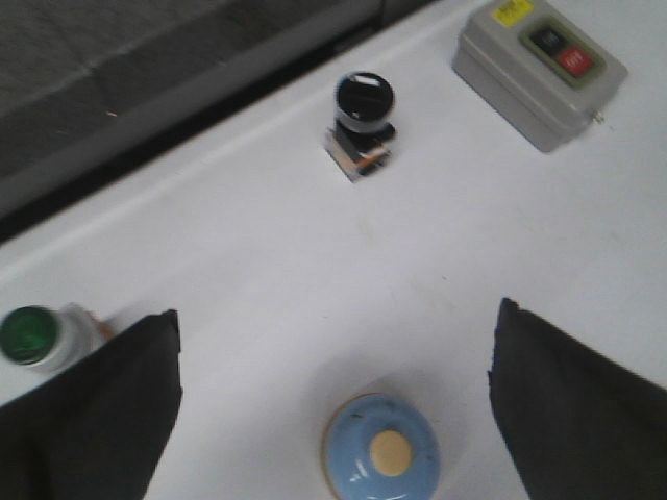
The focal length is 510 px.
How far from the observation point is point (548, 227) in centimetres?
34.0

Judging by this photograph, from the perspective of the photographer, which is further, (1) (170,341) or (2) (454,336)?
(2) (454,336)

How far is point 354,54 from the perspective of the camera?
38.7 centimetres

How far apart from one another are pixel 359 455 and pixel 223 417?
79 millimetres

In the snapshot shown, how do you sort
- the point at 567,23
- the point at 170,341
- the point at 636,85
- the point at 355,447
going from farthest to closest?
the point at 636,85 → the point at 567,23 → the point at 355,447 → the point at 170,341

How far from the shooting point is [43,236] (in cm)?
30.9

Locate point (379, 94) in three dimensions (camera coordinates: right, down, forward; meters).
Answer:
(0.026, -0.075, 0.290)

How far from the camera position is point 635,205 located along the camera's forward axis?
1.156 ft

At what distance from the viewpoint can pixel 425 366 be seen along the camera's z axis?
29.5cm

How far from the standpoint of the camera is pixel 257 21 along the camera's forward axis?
0.292 metres

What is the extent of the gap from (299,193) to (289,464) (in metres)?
0.160

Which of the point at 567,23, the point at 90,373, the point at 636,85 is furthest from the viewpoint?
the point at 636,85

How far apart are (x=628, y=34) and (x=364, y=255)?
0.991 ft

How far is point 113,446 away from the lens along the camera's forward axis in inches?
3.08

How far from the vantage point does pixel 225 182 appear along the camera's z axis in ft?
1.096

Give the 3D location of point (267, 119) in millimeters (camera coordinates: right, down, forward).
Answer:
(-47, -75, 356)

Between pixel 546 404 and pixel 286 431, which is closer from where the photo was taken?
pixel 546 404

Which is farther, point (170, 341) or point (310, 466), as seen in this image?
point (310, 466)

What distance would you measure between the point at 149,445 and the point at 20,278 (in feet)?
0.838

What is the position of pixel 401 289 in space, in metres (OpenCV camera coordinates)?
(0.041, 0.038, 0.314)

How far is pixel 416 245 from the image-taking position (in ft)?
1.073

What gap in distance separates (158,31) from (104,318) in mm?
159

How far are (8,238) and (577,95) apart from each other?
359mm
